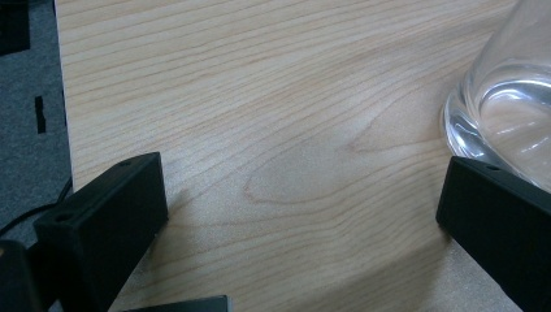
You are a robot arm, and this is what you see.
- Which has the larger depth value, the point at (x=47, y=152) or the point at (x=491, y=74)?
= point at (x=47, y=152)
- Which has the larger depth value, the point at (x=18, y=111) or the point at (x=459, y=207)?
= point at (x=18, y=111)
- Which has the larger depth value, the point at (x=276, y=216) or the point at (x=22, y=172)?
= point at (x=22, y=172)
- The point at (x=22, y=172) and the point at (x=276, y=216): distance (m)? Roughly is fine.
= 1.44
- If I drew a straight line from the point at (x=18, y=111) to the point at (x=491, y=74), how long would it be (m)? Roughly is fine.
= 1.60
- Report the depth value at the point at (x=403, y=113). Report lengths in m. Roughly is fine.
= 0.18
